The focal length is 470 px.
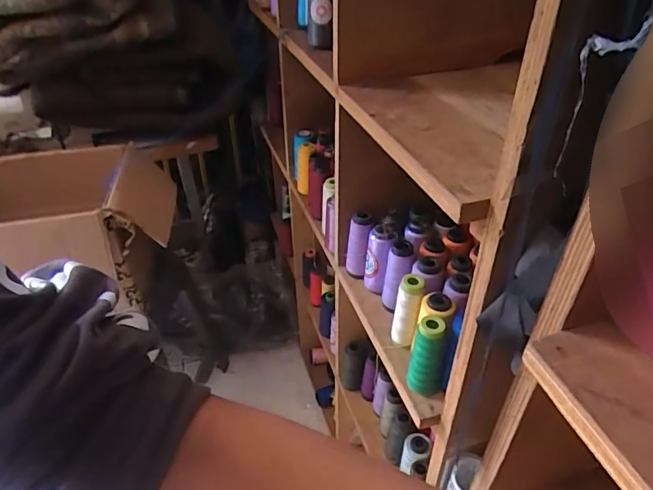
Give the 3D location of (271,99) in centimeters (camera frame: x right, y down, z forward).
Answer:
(-14.1, -37.1, 120.0)

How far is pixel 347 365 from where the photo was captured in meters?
0.941

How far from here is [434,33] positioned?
2.274 ft

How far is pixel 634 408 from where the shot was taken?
0.949ft

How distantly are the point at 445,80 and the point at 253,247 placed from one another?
1093 millimetres

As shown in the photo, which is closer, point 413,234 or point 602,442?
point 602,442

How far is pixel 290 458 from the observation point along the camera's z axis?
0.234m

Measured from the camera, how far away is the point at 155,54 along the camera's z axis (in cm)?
87.6

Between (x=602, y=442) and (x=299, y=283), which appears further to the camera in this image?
(x=299, y=283)

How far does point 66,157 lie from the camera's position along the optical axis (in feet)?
3.179

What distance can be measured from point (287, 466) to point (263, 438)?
0.019 m

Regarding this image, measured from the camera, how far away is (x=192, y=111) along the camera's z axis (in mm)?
987

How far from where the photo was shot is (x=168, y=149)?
1088mm

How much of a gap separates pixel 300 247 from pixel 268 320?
391 millimetres

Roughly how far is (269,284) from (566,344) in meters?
1.227

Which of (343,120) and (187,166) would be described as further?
(187,166)

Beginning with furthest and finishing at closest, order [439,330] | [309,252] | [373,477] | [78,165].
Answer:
[309,252], [78,165], [439,330], [373,477]

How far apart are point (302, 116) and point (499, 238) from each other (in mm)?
708

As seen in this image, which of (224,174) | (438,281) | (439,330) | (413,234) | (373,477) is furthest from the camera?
(224,174)

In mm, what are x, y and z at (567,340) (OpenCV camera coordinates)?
(170, 67, 332)

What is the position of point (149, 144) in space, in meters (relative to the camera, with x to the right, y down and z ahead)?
(-0.401, -0.228, 1.065)

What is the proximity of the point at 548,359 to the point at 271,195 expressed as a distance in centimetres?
133.9

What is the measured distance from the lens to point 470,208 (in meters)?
0.405
